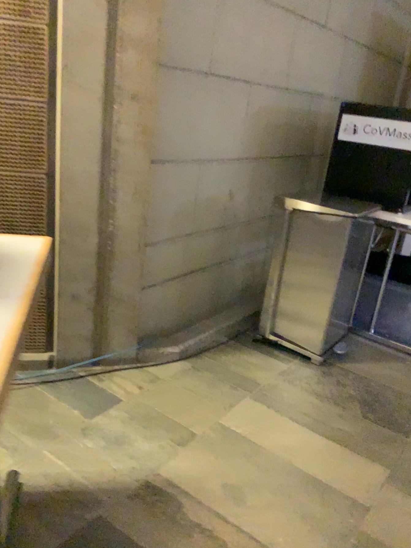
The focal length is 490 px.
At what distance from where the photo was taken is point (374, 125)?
2.49 m

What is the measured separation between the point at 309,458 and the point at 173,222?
4.17ft

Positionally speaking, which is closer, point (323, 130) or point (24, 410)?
point (24, 410)

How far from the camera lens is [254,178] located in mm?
2903

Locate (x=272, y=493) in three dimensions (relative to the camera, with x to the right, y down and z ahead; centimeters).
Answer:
(21, 70, 155)

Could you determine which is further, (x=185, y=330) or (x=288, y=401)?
(x=185, y=330)

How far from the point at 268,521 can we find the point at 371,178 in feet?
5.90

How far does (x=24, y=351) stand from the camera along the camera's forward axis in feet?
6.71

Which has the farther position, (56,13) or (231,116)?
(231,116)

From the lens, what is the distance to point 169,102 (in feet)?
7.02

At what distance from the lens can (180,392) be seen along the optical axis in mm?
2019

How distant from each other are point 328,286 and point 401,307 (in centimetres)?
78

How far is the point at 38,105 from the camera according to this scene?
1739mm

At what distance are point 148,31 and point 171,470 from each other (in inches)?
59.9

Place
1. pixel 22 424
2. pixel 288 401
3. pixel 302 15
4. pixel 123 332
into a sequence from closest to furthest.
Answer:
pixel 22 424, pixel 288 401, pixel 123 332, pixel 302 15

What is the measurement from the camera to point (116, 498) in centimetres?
146

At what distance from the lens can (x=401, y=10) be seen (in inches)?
163

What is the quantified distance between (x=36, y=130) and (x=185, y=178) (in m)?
0.82

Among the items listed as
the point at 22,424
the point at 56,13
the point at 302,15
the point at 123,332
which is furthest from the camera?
the point at 302,15

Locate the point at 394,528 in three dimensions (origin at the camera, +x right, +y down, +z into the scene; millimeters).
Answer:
(573, 770, 1479)

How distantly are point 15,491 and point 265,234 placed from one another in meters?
2.16

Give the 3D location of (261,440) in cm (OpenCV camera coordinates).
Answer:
(20, 61, 178)

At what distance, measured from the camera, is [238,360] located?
2.33 meters
